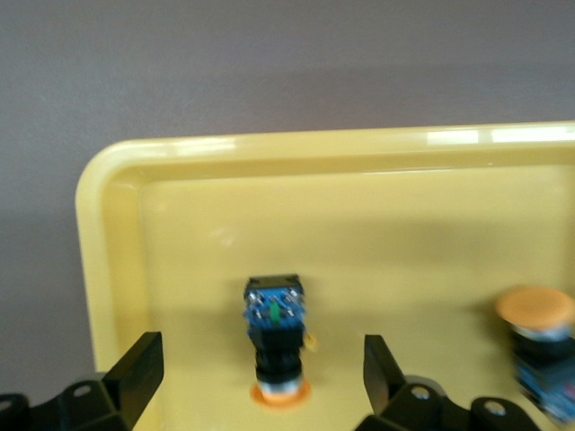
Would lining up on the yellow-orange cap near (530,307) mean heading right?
Yes
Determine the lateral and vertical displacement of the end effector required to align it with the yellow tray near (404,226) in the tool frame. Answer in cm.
Move the gripper 8.6 centimetres to the right and 4.6 centimetres up.
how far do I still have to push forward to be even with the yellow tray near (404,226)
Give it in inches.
2.6 inches from the fingertips.
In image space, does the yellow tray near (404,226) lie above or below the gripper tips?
The yellow tray near (404,226) appears above the gripper tips in the picture.
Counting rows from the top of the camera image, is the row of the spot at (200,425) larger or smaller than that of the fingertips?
The row number is larger for the spot at (200,425).
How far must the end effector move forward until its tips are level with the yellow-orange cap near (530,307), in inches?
I'd say 1.8 inches.
